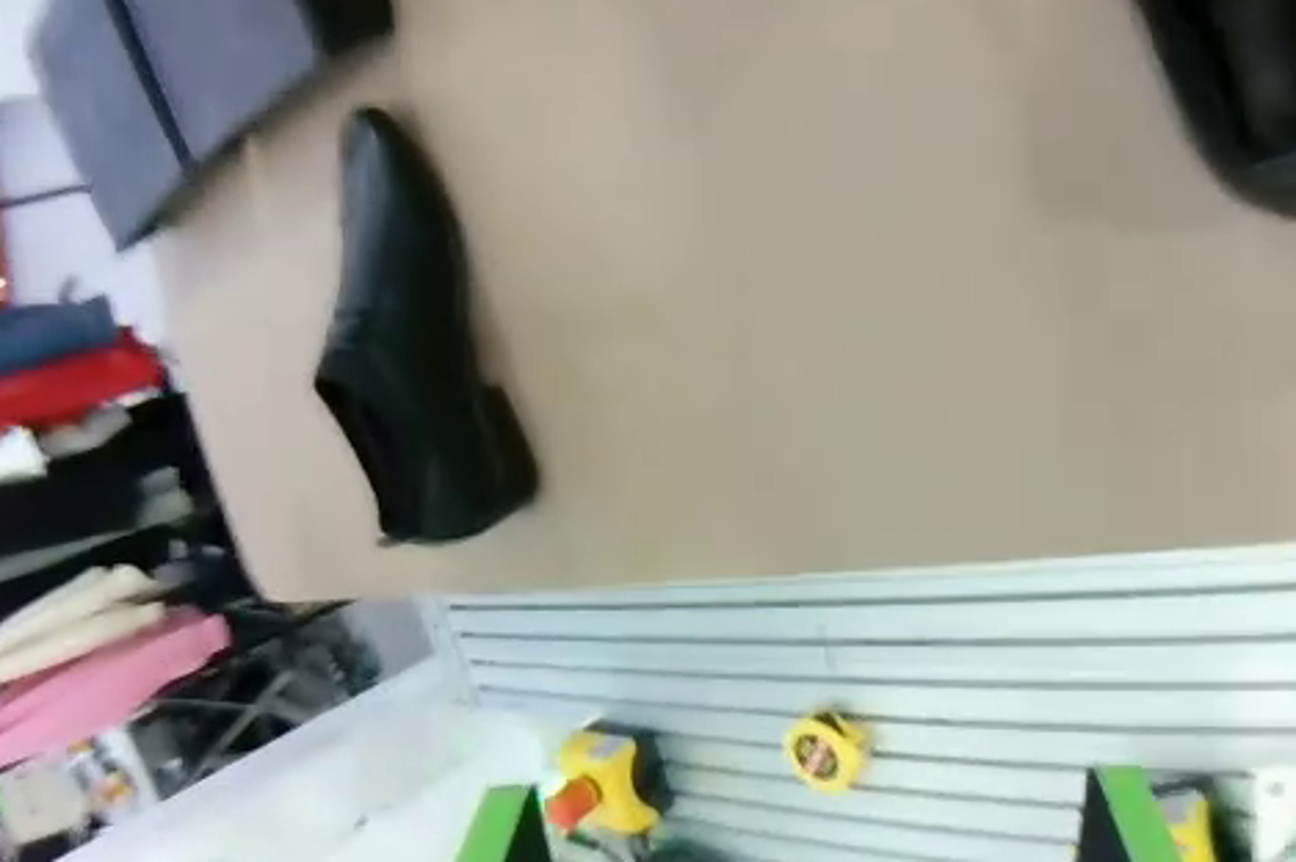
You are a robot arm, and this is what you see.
With a gradient filter shading the lower part of the frame, which of the yellow tape measure or the shoe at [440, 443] receives heavier shading?
=> the yellow tape measure
With x counting up from the image's left edge, would assigning the yellow tape measure's x to the shoe by mistake give an x that is too small or too large?
=> too large
To keep a tool well away from the shoe, on which side of the yellow tape measure should it wait, left or right in the image?
=> right
